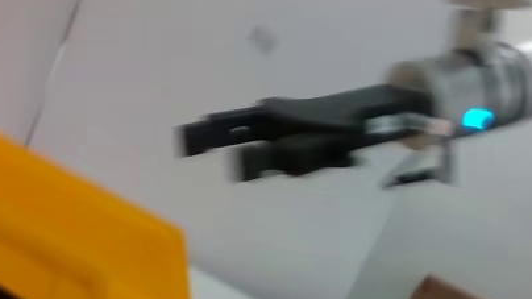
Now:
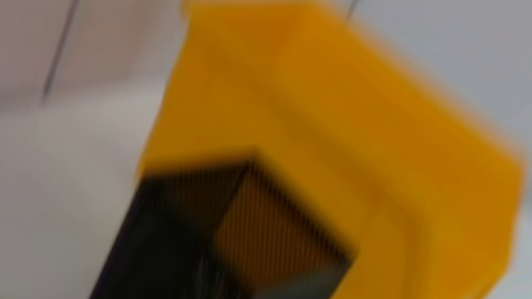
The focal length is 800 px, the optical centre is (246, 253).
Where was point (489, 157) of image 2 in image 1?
[152, 226]
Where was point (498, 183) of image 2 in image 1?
[164, 246]
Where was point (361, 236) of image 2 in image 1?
out of view
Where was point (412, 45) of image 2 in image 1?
[89, 157]
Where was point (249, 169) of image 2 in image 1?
out of view
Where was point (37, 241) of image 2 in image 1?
out of view
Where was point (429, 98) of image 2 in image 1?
[94, 185]
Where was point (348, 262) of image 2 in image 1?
out of view
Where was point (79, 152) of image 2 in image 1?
out of view
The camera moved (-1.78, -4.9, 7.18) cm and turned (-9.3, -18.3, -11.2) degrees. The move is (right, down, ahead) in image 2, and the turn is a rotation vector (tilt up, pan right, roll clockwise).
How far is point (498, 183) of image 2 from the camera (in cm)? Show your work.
Same point in image 1: (164, 246)
Lens distortion: small
Without the rotation = (164, 246) rotated by (9.3, 18.3, 11.2) degrees = (439, 122)
Shift in y = 122 - 183 = -61 px
Pixels from centre = 122 - 253 = -131 px
Depth = (focal length * move down - pixels from centre * move ahead) / shift = (800 * (-4.9) - (-131) * 7.18) / (-61) = (-3920 - (-940.58)) / (-61) = -2979.42 / (-61) = 48.8 cm
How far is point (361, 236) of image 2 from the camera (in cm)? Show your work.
Same point in image 1: out of view, so can't triangulate
Depth ≈ 41.2 cm
